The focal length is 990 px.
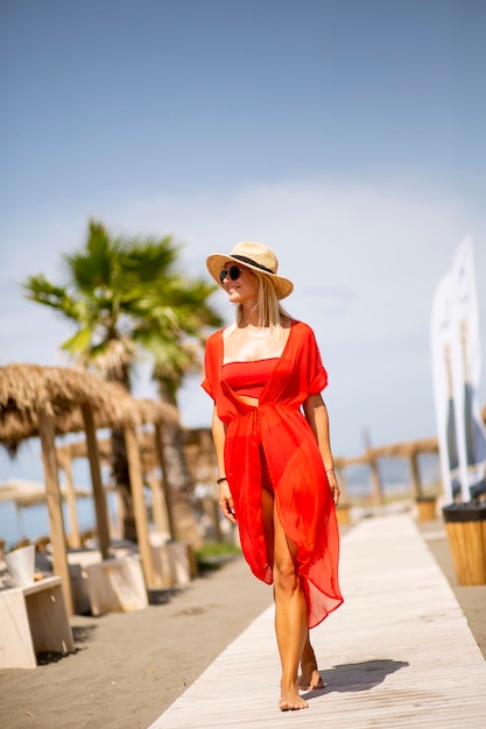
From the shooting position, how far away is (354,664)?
15.1 feet

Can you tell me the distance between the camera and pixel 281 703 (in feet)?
12.0

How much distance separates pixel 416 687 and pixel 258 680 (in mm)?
868

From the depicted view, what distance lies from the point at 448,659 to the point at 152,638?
372cm

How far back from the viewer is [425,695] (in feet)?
12.0

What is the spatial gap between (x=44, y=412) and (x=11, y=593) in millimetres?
3518

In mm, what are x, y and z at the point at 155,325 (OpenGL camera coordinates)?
(-1339, 598, -15188)

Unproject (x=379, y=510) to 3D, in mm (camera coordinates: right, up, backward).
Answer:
(4427, -4749, -32188)

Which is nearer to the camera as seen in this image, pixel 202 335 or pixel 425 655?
pixel 425 655

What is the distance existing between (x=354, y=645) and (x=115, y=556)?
25.3 ft

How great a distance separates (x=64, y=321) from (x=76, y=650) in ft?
25.5

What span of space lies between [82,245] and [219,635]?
8.15 metres

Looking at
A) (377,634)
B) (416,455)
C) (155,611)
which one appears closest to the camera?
(377,634)

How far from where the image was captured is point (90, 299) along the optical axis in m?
14.4

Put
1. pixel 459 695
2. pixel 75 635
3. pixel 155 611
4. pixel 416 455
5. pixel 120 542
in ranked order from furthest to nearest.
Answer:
pixel 416 455 → pixel 120 542 → pixel 155 611 → pixel 75 635 → pixel 459 695

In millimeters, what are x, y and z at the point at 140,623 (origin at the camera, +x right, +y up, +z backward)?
(-916, -2315, -8852)

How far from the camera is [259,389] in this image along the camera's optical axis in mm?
3904

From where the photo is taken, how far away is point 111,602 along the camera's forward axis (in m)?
10.2

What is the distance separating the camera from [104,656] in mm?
6793

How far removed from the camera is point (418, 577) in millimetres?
8742

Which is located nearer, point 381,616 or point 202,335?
point 381,616

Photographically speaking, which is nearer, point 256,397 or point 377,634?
point 256,397

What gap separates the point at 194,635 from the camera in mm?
7371
